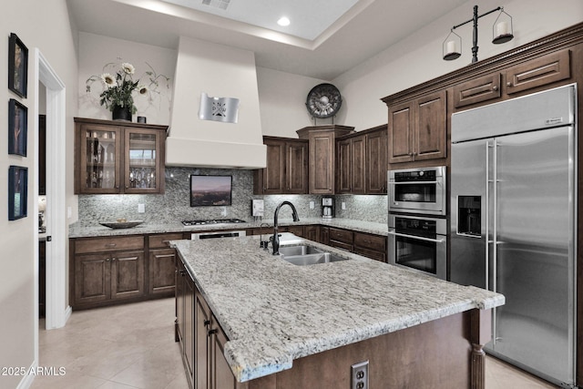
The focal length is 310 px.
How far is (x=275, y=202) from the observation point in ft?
17.6

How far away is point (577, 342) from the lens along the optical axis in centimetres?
208

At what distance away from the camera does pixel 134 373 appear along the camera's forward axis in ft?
7.91

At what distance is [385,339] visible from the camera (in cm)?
119

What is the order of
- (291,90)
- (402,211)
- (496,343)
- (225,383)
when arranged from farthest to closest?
(291,90), (402,211), (496,343), (225,383)

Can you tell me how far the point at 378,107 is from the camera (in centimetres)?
480

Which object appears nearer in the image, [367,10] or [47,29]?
[47,29]

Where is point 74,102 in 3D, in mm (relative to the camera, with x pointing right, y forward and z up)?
(-2680, 3840, 1135)

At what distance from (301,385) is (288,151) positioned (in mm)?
4307

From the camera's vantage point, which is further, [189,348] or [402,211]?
[402,211]

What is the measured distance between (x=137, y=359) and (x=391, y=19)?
453 cm

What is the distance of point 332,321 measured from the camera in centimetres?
110

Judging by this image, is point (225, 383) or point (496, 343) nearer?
point (225, 383)

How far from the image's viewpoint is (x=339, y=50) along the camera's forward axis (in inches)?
185

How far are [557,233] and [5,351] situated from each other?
3.57m

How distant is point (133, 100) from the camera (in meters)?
4.35

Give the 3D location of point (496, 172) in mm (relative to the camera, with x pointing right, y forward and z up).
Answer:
(1650, 2512, 176)

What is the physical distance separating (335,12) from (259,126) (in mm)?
1817

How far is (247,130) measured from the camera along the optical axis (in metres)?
4.61

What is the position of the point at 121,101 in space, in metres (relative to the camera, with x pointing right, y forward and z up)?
(-2.23, 4.09, 1.22)

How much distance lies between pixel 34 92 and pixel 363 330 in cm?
273

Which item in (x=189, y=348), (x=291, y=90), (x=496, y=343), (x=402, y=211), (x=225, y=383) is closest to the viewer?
(x=225, y=383)

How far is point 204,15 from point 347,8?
178 cm
